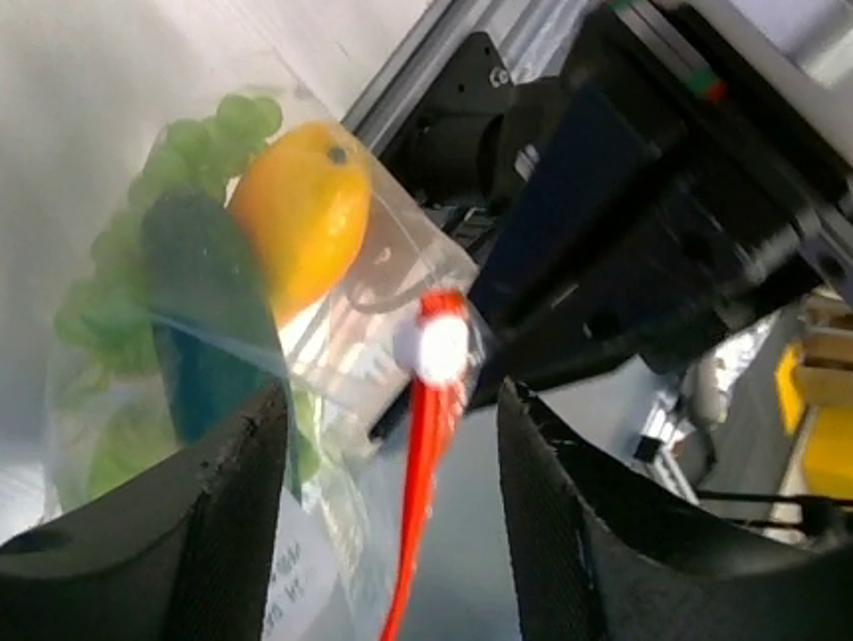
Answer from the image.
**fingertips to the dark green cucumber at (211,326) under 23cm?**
Yes

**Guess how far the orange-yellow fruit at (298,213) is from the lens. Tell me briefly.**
Maybe 30.2cm.

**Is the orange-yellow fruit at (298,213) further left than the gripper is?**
Yes

